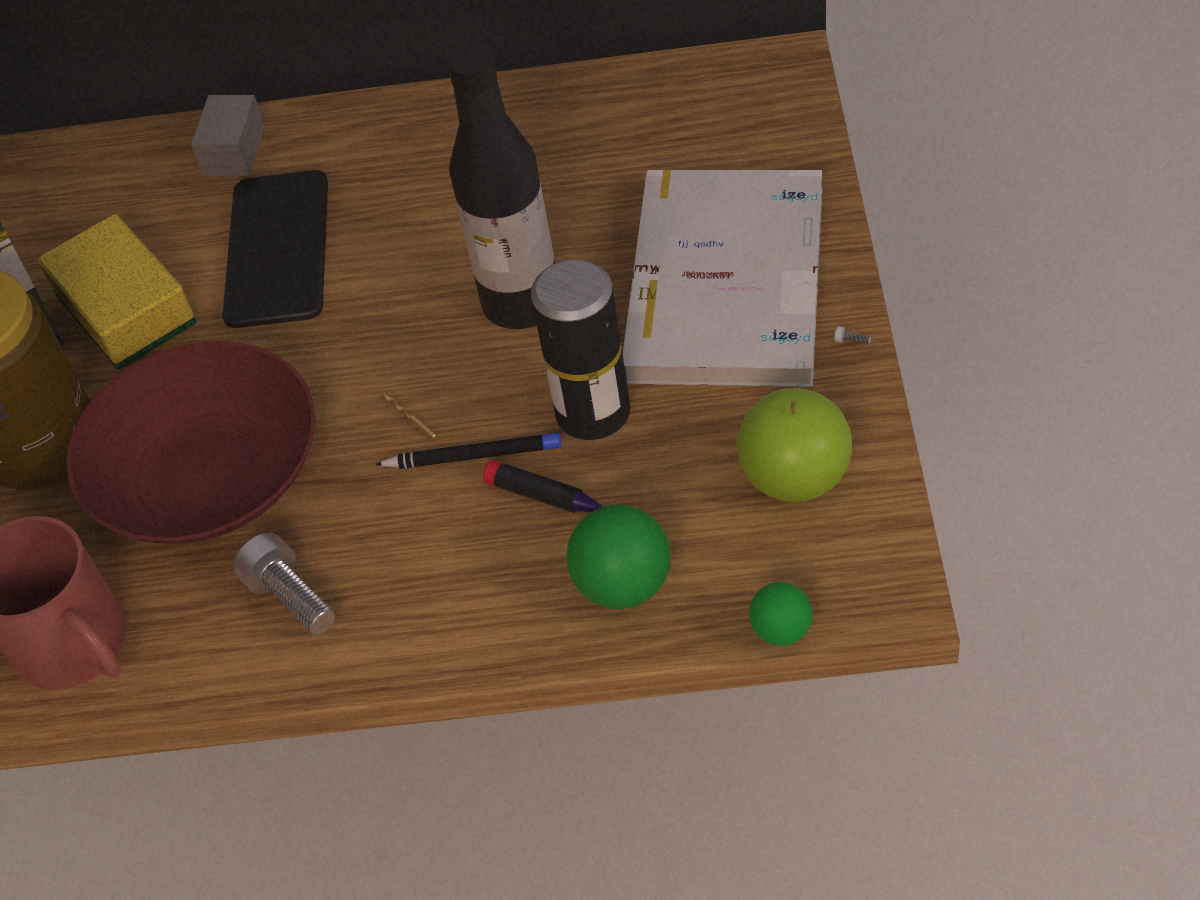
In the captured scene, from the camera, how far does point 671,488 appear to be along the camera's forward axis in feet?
4.003

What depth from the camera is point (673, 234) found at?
1.337 m

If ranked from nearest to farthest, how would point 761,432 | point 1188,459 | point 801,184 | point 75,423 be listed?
point 761,432, point 75,423, point 801,184, point 1188,459

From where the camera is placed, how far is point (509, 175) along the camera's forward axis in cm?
121.0

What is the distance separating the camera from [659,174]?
1.377m

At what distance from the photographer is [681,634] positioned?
115.0 centimetres

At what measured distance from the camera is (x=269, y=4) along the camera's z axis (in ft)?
4.974

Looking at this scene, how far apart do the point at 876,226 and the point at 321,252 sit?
45.41 inches

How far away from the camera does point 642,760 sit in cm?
193.3

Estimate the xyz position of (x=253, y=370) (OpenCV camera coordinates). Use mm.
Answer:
(-248, -57, 1286)

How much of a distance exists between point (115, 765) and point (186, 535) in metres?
0.870

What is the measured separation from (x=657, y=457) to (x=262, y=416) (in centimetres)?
28.6

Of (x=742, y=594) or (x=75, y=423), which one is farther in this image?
(x=75, y=423)

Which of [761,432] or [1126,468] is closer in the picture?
[761,432]

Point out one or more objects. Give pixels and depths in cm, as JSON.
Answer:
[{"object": "bowl", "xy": [191, 442], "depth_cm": 128.5}, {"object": "bolt", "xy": [277, 576], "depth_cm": 117.6}]

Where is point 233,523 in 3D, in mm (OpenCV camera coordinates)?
(-242, 48, 1187)

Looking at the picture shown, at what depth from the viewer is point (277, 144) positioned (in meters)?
1.474

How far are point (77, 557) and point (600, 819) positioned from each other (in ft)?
2.812
